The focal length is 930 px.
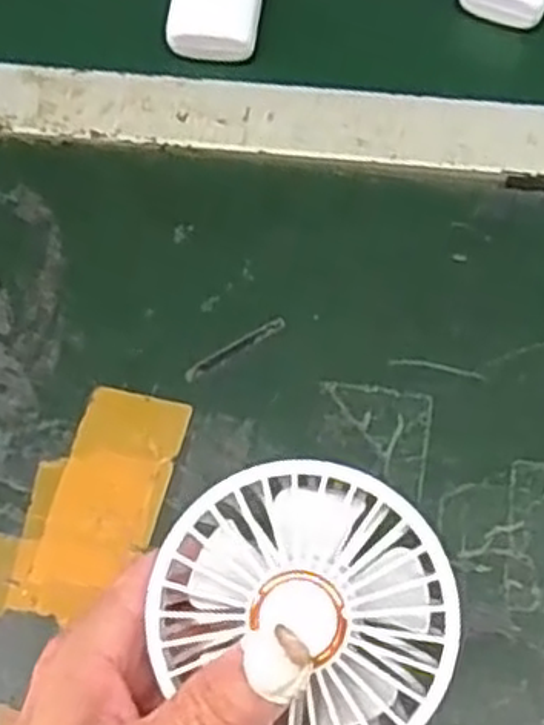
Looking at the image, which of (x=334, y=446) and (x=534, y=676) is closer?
(x=534, y=676)

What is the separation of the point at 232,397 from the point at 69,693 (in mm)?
177

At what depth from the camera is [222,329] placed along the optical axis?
0.42 m

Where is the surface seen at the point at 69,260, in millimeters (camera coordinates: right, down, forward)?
(-94, -47, 436)

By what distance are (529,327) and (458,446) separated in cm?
6.7

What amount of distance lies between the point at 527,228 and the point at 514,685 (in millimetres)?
209

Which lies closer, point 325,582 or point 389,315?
point 325,582

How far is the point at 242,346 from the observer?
420mm

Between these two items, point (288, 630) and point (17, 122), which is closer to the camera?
point (288, 630)

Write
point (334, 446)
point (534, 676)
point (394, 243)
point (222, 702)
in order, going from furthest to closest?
point (394, 243) > point (334, 446) > point (534, 676) > point (222, 702)

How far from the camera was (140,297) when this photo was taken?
1.402 ft

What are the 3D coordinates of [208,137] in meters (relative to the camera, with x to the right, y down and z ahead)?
(-0.031, -0.109, 0.459)

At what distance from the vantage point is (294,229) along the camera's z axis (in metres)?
0.44

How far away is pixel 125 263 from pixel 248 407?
0.299ft

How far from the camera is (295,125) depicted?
1.504ft

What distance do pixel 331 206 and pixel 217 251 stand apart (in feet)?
0.19

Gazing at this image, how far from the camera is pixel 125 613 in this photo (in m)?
0.28

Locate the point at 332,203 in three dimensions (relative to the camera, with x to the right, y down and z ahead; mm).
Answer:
(29, -75, 446)

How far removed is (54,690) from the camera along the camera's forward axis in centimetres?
25.6

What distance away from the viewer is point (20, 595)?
1.235ft

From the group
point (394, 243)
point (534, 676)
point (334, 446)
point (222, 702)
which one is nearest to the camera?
point (222, 702)

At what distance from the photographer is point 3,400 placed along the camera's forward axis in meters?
0.41
